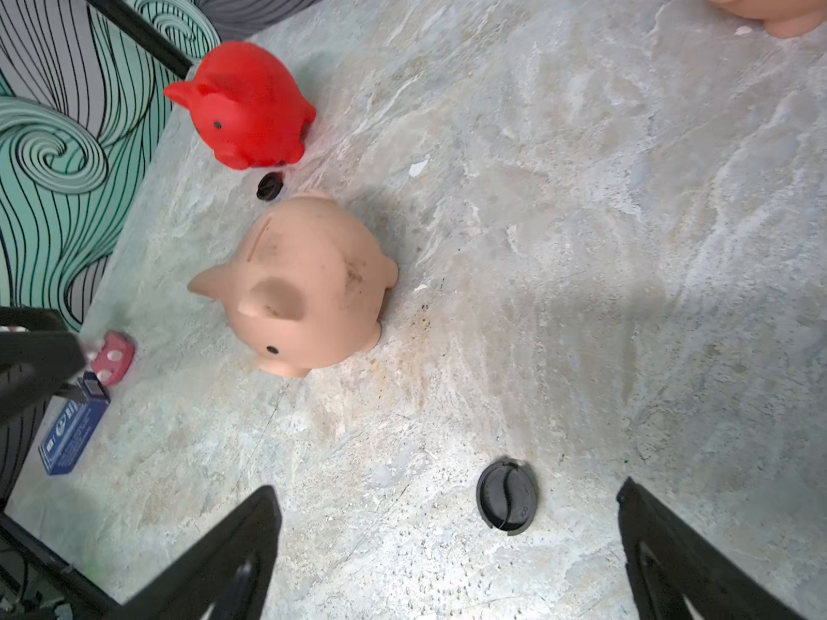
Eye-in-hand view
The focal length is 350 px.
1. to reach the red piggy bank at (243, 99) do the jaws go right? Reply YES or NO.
NO
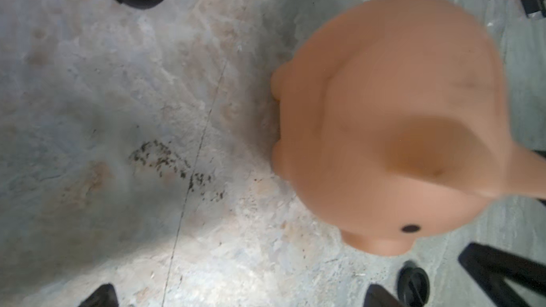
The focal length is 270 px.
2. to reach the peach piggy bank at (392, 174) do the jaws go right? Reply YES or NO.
YES
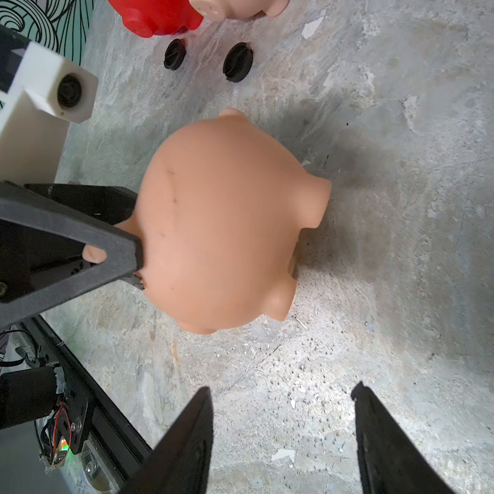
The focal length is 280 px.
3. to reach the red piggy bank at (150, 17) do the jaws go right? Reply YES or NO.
NO
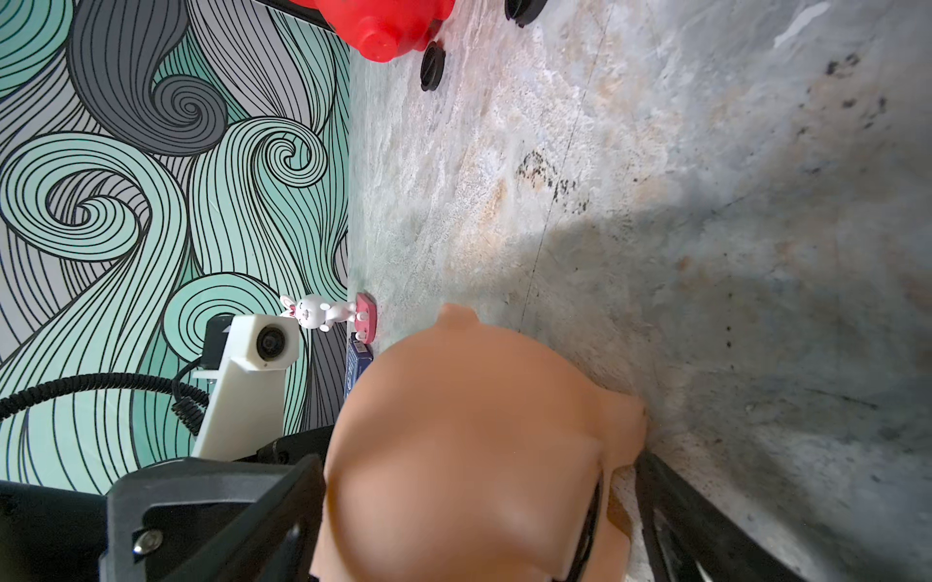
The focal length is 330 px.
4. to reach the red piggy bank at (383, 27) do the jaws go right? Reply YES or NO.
NO
